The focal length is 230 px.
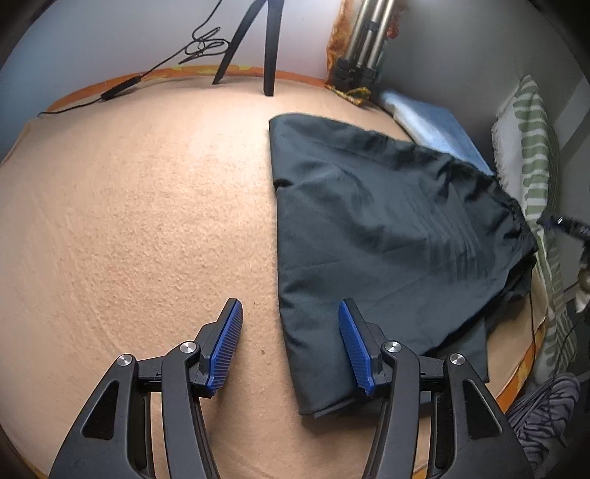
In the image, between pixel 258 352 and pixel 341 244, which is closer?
pixel 258 352

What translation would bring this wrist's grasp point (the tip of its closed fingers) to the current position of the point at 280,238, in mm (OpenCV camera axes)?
(-7, -39, 12)

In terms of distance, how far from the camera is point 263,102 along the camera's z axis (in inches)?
10.22

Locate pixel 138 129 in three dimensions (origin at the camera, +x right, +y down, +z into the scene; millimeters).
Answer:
(-165, -125, 179)

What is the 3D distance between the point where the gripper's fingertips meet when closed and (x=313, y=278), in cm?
2.0

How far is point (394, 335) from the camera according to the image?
124 millimetres

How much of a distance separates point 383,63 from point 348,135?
298 mm

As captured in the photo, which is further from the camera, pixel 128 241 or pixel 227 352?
pixel 128 241

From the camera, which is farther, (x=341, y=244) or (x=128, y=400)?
(x=341, y=244)

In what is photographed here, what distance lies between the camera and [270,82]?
10.52 inches

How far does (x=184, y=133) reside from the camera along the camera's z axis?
0.618ft

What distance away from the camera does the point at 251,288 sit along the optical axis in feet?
0.427

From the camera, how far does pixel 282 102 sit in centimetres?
27.4

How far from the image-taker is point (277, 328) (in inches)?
4.82

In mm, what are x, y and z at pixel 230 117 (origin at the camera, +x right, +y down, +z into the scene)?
(-70, -146, 222)

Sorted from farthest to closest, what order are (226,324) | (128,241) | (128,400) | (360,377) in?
(128,241) → (226,324) → (360,377) → (128,400)

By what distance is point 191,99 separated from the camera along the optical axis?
230 millimetres

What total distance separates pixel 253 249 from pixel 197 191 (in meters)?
0.064

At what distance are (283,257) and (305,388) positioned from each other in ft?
0.251

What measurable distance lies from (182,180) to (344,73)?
379 mm

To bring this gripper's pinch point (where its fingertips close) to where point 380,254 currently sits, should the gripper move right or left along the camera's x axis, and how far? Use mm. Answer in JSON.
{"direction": "right", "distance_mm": 64}

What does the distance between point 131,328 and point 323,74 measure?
0.521 m

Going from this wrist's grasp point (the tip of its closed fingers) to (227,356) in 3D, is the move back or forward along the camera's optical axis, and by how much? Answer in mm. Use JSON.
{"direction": "back", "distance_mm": 46}

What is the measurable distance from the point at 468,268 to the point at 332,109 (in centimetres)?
28.8

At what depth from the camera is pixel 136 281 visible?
111mm

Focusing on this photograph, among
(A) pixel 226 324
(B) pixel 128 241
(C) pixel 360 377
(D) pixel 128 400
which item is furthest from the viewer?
(B) pixel 128 241

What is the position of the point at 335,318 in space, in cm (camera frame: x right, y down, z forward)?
(2.4, 4.1, 12.0)
